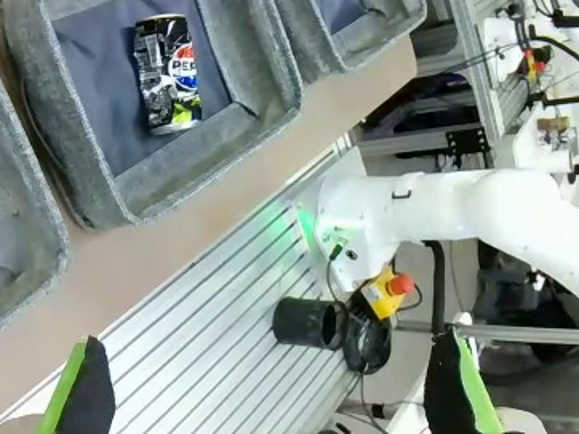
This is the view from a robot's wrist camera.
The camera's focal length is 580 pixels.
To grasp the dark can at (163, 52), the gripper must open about 5.5 cm.
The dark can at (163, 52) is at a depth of 54.1 cm.
